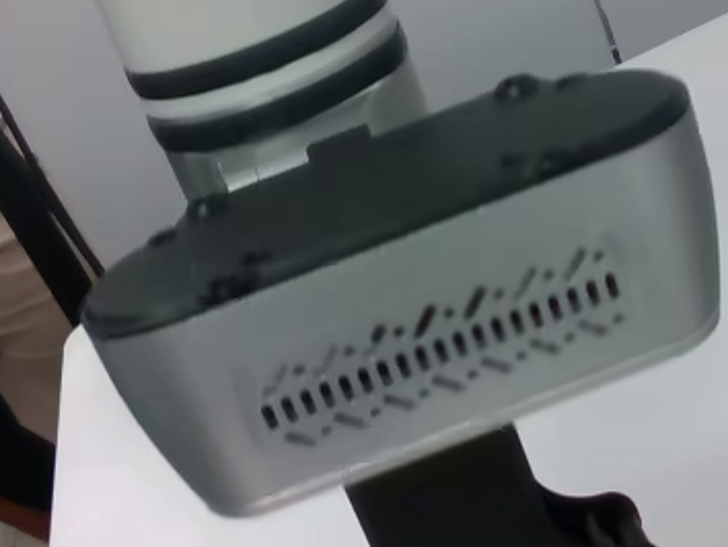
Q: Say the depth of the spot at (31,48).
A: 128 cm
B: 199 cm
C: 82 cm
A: C
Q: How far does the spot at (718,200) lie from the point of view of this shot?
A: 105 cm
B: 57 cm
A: B
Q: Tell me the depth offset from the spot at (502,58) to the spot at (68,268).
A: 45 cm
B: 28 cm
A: B
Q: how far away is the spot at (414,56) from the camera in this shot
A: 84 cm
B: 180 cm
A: A
